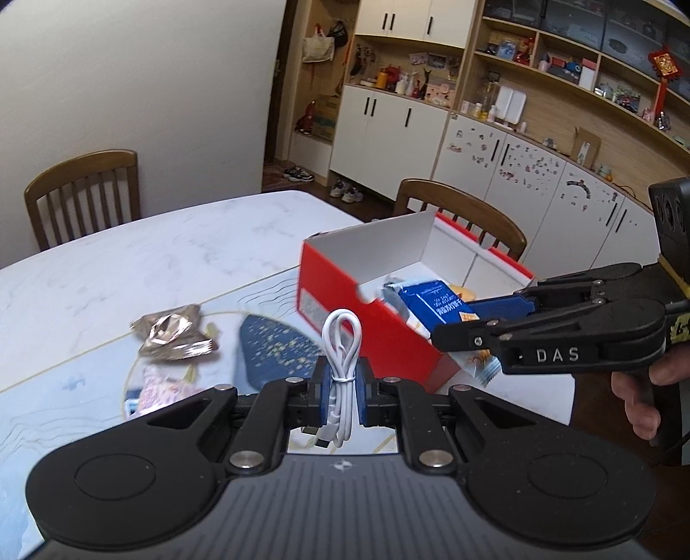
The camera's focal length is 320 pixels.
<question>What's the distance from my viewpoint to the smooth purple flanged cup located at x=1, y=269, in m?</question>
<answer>Smooth purple flanged cup not visible</answer>
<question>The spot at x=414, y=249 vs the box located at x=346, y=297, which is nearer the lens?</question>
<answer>box located at x=346, y=297</answer>
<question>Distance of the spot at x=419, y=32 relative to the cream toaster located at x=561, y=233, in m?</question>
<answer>No cream toaster in view</answer>
